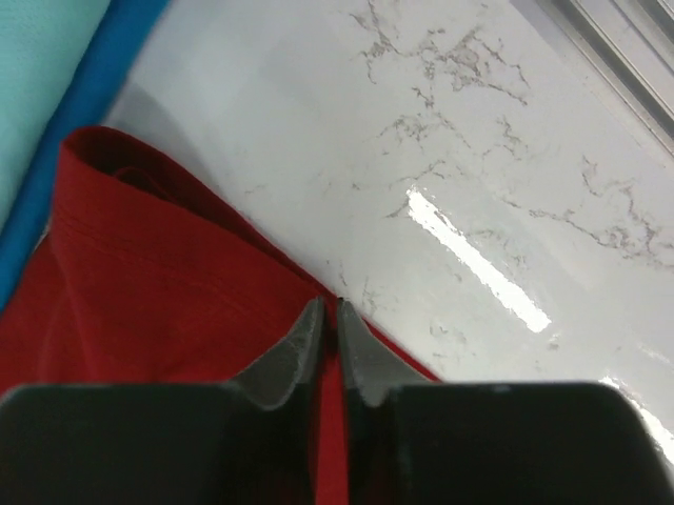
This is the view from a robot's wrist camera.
In this image, the depth of the spot at (262, 395) is roughly 7.0 cm.
Checking the spot at (567, 341) against the spot at (377, 60), the farther from the camera turns out to be the spot at (567, 341).
The depth of the spot at (281, 217) is 15.8 cm.
